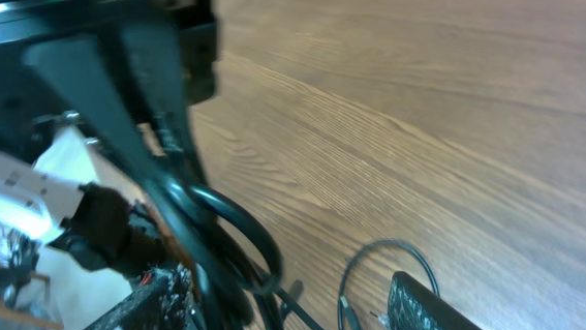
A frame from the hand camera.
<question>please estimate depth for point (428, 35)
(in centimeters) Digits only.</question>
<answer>56.6</answer>
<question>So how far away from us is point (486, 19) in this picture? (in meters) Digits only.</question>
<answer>0.532</answer>
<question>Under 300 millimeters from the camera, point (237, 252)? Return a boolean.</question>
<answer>True</answer>
